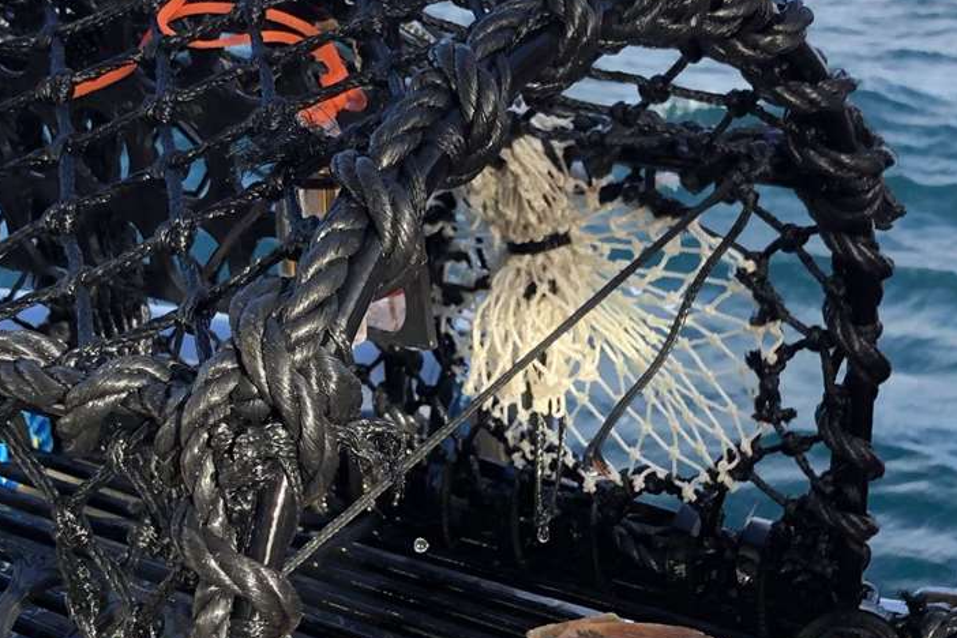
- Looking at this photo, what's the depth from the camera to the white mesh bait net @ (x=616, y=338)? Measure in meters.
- 0.925 meters.
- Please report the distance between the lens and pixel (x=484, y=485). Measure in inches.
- 37.3 inches.
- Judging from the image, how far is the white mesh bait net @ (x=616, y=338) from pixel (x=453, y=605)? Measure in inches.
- 6.4 inches.
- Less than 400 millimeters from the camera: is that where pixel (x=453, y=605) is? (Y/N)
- N.
